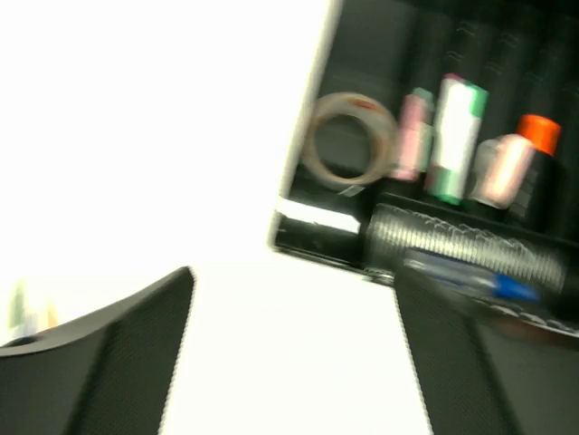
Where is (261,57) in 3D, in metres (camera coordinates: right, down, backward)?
(-0.037, -0.170, -0.365)

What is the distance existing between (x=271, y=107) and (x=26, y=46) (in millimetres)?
258

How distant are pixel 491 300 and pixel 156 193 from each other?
0.339m

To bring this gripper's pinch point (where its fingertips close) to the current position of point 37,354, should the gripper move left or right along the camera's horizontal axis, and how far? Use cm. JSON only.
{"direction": "left", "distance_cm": 4.6}

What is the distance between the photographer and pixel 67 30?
1.185 ft

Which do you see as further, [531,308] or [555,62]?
[555,62]

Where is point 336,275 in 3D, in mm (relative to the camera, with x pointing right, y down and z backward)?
(40, 52, -359)

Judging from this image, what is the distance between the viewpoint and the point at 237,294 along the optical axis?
1.169ft

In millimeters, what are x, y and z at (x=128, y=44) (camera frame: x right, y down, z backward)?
(-173, -183, -362)

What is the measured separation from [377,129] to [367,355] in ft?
0.736

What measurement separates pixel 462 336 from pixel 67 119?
0.408 m

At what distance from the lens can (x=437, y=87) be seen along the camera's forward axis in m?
0.359

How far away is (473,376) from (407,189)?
28.3 centimetres

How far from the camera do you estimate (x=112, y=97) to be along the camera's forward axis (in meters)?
0.360

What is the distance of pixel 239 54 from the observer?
1.195 ft

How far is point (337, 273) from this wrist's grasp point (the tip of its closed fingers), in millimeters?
216

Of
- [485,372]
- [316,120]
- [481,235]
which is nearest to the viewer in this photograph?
[485,372]

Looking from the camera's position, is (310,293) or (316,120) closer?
(316,120)

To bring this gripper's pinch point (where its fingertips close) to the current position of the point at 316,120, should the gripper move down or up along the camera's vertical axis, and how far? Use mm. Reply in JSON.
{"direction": "up", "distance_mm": 110}

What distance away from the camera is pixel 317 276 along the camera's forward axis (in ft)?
1.176

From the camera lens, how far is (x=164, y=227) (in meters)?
0.357

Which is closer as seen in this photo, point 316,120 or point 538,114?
point 316,120

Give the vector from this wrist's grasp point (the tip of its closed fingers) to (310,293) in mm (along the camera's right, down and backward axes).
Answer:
(15, 52, -208)

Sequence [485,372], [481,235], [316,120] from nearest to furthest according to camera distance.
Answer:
1. [485,372]
2. [316,120]
3. [481,235]

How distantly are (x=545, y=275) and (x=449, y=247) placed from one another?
100 millimetres

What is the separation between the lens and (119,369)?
0.291ft

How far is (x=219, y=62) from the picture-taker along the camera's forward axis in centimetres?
36.4
